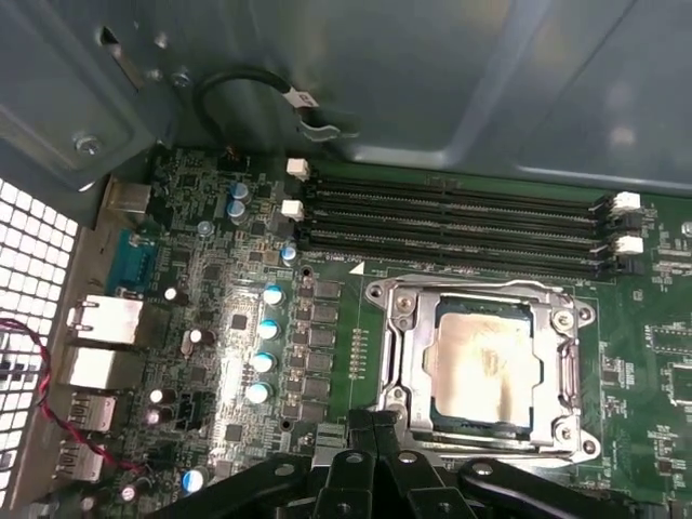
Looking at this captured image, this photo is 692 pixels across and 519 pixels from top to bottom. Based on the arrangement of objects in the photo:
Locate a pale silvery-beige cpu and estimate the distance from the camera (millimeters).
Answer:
(483,361), 178 millimeters

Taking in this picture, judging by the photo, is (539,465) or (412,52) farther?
(539,465)

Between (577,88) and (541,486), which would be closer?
(541,486)

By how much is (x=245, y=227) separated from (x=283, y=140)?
0.04 metres

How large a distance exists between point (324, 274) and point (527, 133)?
10.4 cm

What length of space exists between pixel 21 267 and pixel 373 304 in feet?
0.43

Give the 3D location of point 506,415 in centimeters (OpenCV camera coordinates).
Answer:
(6.6, 6.1, 17.3)

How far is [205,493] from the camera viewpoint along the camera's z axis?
3.70 inches

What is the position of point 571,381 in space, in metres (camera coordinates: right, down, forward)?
(0.096, 0.049, 0.179)

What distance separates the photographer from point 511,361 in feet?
0.58

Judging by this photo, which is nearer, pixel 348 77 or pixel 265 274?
pixel 348 77

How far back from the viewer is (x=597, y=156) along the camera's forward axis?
7.29 inches

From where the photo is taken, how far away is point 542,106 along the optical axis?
0.16 m

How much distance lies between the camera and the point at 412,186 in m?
0.20

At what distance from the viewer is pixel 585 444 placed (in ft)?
0.58

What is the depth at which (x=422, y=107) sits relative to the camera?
0.17m

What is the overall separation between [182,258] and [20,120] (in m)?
0.09

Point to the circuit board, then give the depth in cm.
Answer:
[649,357], 18.7 cm

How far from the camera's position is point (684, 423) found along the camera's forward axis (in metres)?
0.18
